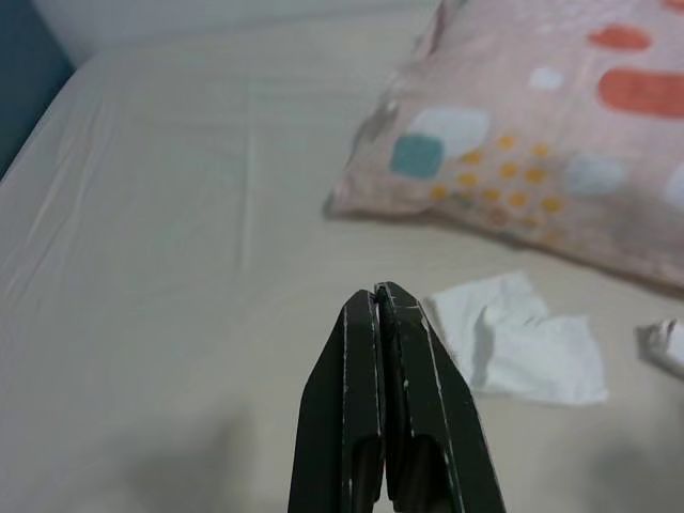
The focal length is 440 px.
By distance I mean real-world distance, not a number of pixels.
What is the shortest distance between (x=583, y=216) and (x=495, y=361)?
141 mm

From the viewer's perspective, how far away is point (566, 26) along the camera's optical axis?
1.304 ft

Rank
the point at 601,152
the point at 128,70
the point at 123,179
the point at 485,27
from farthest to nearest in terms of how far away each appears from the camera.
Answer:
the point at 128,70, the point at 123,179, the point at 485,27, the point at 601,152

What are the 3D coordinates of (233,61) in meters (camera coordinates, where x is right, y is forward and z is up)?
(-0.195, 0.760, 0.338)

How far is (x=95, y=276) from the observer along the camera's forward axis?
50.7 cm

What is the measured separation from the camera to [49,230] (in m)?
0.569

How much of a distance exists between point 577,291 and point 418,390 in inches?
14.77

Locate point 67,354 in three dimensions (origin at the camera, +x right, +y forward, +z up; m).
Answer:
(-0.284, 0.448, -0.100)

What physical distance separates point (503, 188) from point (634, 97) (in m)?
0.119

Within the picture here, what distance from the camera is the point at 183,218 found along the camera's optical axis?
53.6 centimetres

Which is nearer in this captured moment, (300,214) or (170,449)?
(170,449)

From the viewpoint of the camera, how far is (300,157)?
1.846 ft

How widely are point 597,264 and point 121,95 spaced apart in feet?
2.475

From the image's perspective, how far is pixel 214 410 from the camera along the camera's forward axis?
0.387 m

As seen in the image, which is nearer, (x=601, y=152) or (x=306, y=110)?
(x=601, y=152)

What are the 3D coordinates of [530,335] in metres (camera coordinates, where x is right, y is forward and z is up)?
(0.154, 0.365, -0.065)

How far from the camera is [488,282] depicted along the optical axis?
40.2cm

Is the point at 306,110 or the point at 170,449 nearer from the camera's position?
the point at 170,449

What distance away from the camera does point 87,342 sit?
0.452m

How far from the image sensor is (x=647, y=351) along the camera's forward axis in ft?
1.171

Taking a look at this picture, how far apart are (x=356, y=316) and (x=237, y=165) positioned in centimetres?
52.7

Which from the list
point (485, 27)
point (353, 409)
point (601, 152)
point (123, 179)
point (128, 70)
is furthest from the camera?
point (128, 70)
